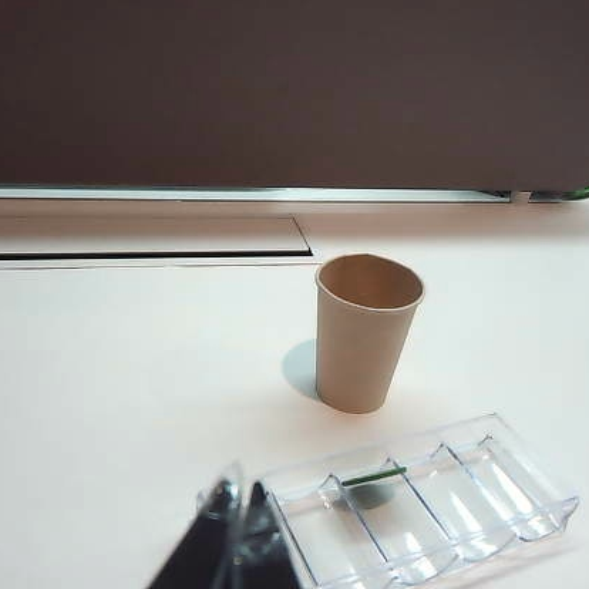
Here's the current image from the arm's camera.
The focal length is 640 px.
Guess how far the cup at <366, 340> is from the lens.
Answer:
Approximately 40.8 centimetres.
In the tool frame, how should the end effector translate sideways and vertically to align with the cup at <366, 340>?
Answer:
4.8 centimetres right, then 16.9 centimetres down.
